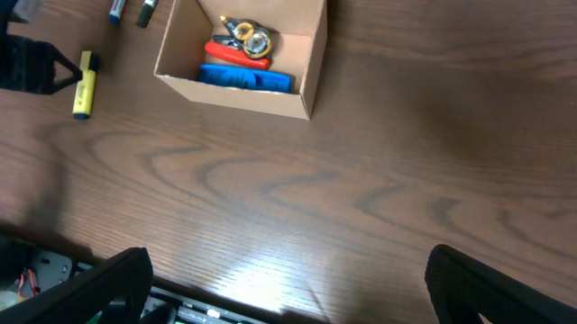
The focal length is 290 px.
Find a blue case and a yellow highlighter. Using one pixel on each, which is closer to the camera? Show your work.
Blue case: pixel (225, 76), depth ≈ 42.2 cm
Yellow highlighter: pixel (88, 59), depth ≈ 48.0 cm
Depths: 42.2 < 48.0
Closer: blue case
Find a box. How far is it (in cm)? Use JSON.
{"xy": [291, 17], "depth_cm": 40.9}
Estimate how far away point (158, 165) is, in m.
0.448
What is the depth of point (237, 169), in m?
0.427
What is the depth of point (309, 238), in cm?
39.6
